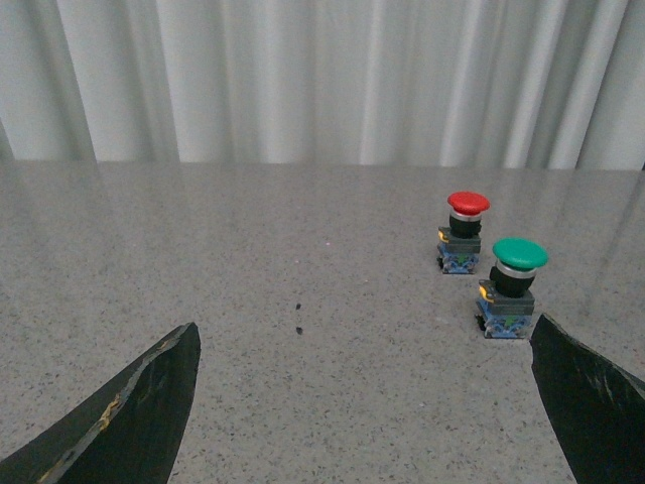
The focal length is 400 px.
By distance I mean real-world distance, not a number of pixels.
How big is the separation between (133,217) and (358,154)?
0.37m

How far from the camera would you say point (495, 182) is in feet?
2.07

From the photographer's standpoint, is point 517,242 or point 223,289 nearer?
point 517,242

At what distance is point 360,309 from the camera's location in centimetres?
35.0

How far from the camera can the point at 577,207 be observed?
1.796ft

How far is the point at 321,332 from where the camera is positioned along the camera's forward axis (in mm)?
324

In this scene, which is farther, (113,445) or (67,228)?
(67,228)

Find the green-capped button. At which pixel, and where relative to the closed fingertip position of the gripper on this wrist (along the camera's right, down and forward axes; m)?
(513, 287), offset (0.133, 0.008, 0.195)

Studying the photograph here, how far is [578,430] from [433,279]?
311mm

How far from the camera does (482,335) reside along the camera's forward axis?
1.057ft

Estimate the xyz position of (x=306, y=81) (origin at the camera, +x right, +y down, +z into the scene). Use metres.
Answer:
(-0.024, -0.268, 0.645)

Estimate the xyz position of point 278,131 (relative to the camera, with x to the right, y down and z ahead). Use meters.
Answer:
(-0.072, -0.193, 0.669)

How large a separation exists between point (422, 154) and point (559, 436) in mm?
656

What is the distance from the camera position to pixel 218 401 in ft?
0.87

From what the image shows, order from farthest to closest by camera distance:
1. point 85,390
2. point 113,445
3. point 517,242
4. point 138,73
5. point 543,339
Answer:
point 138,73
point 517,242
point 85,390
point 543,339
point 113,445

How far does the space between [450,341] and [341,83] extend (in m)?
0.48

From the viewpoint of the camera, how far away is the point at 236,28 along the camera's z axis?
2.015 feet

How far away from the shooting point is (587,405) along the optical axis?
0.08 metres
